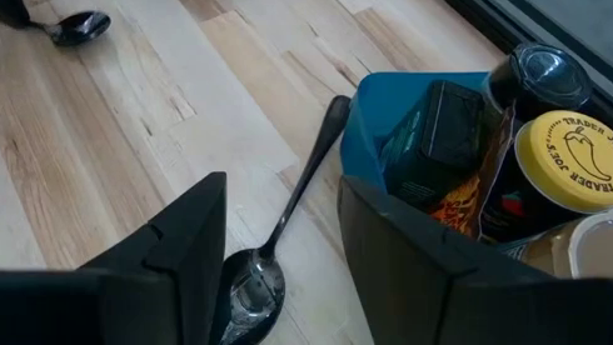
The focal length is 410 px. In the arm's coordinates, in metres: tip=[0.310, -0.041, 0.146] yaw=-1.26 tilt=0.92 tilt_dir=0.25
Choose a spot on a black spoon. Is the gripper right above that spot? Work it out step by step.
Black spoon: pixel (250, 299)
Spot straight below the gripper: (246, 287)
Gap right in the picture ≈ 0.002 m
Gap up in the picture ≈ -0.006 m
Picture right, in the arm's axes = (cos(yaw), sin(yaw)) = (cos(-1.26), sin(-1.26)) = (0.306, -0.952)
Picture up, in the arm's axes = (-sin(yaw), cos(yaw)) = (0.952, 0.306)
Move = gap right × picture right + gap up × picture up = 0.002 × (0.306, -0.952) + (-0.006) × (0.952, 0.306) = (-0.005, -0.004) m
Goal = tip + move = (0.310, -0.041) + (-0.005, -0.004) = (0.305, -0.045) m
Length of the move = √((-0.005)² + (-0.004)²) = 0.006 m
Lined up (within 0.02 m)? 0.006 < 0.02, so yes
